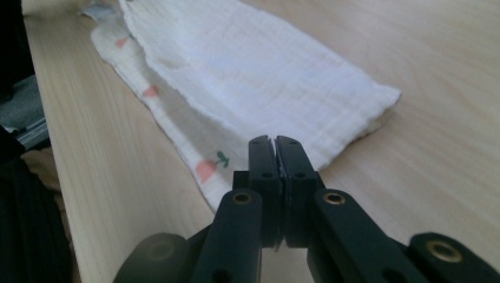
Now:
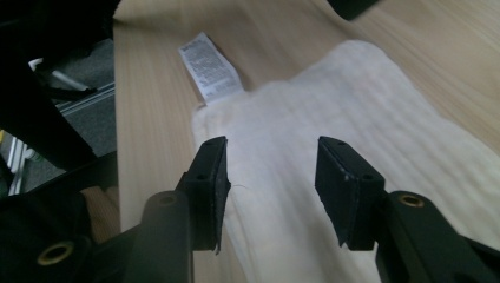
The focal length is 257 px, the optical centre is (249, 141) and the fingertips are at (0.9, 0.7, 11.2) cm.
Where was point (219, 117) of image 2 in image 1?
[112, 35]
